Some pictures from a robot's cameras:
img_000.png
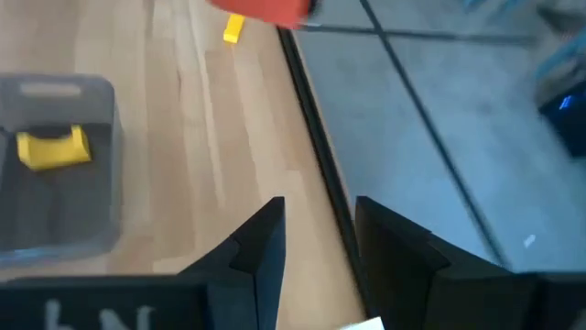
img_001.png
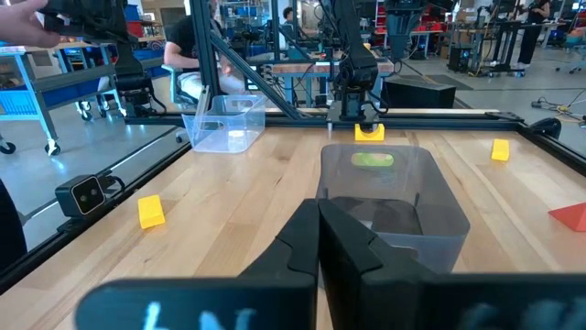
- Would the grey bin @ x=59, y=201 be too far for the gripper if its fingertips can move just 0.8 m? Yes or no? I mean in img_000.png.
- No
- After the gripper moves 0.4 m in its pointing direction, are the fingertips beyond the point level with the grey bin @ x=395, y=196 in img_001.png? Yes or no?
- Yes
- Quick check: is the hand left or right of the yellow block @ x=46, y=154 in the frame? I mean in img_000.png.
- Right
